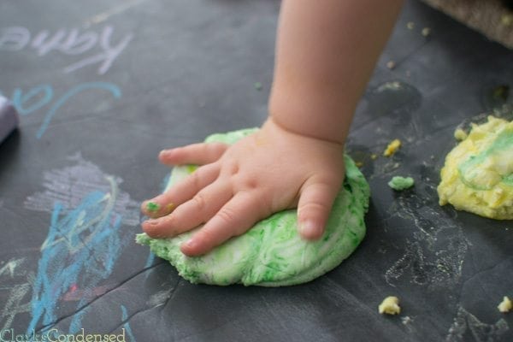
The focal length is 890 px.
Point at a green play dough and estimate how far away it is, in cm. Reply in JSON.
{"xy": [273, 240], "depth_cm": 47.2}
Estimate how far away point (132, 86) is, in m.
0.614
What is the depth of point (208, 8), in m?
0.683
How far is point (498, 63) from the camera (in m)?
0.581
